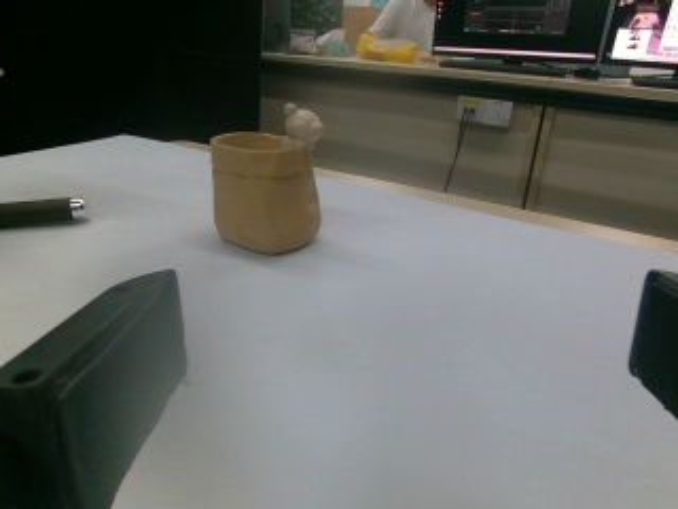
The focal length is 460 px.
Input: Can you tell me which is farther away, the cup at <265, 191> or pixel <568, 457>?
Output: The cup at <265, 191>
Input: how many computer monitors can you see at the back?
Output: two, both partly cut off
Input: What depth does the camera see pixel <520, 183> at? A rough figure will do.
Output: 1.5 m
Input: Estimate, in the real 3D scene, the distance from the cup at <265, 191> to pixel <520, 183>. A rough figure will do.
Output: 1.3 m
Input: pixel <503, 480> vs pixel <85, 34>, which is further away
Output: Pixel <85, 34>
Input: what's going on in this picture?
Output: a gripper's two dark fingers reach over a white table holding a tan pot-like container with a little figure on its rim and a dark pen-like object, with monitors on a desk in the background.
